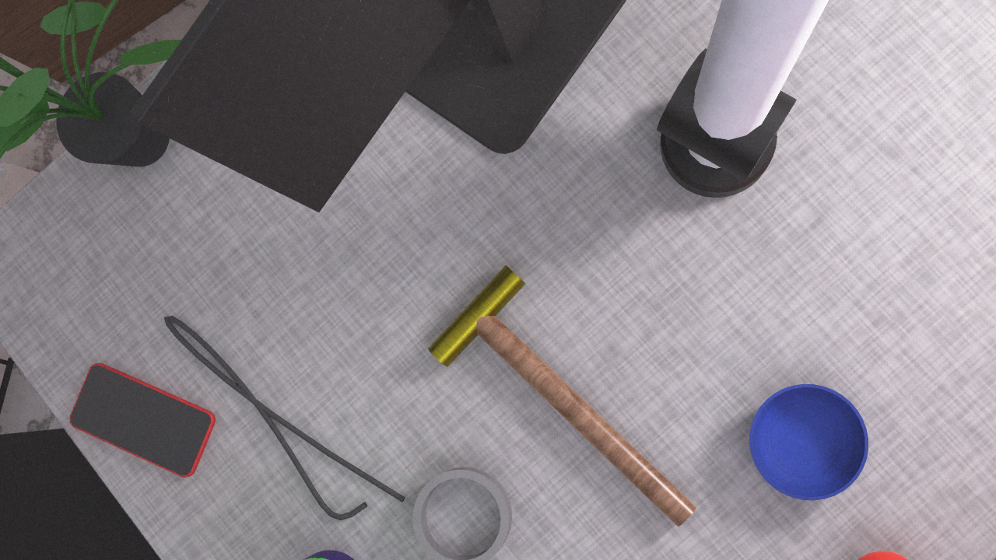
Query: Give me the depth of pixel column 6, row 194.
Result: 1541 millimetres
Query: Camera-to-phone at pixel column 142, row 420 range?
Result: 988 millimetres
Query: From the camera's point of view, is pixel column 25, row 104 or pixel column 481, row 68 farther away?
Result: Pixel column 481, row 68
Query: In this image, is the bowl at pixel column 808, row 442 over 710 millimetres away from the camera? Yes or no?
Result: Yes
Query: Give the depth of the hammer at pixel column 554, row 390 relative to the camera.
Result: 915 millimetres
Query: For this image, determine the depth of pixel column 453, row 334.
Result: 933 millimetres
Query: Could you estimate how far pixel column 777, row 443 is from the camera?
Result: 903 millimetres
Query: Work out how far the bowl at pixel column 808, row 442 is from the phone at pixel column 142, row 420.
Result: 649 millimetres
